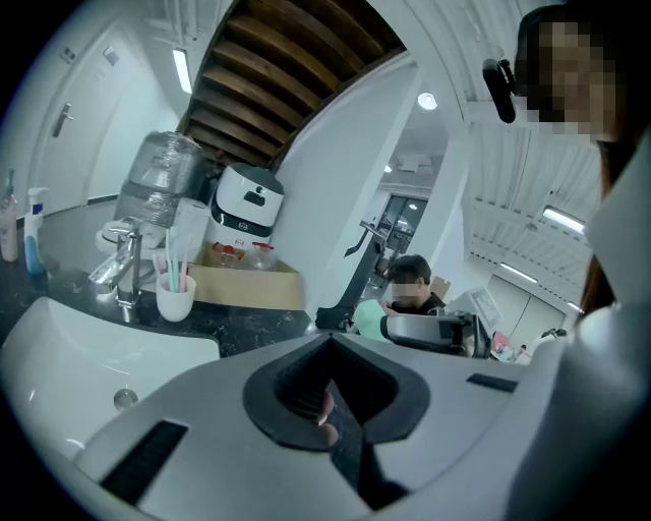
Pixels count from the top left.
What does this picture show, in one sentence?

It shows a fisheye view past a grey gripper of a white sink on a dark counter, with toiletries and a cardboard box beside it and people in a bright indoor space.

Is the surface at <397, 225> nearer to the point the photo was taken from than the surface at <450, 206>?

No.

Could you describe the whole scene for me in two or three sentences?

A wrist or hand-held gripper camera looks over a dark countertop with a white sink, a tap, pump bottles, a white cup of toothbrushes and a cardboard box. Behind it is a bright white room with ceiling lights and the underside of a wooden staircase. A person with dark hair is in the background, and another person is close by at the upper right, both with blurred faces.

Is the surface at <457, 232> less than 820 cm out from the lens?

Yes.

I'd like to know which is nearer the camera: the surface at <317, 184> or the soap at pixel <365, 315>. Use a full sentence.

In this photo, of the surface at <317, 184> and the soap at pixel <365, 315>, the one closer to the camera is the soap at pixel <365, 315>.

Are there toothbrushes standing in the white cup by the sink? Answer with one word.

Yes

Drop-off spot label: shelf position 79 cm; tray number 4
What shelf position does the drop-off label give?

79 cm

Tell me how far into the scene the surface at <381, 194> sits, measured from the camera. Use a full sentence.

From where the picture was taken, the surface at <381, 194> is about 721.4 cm away.

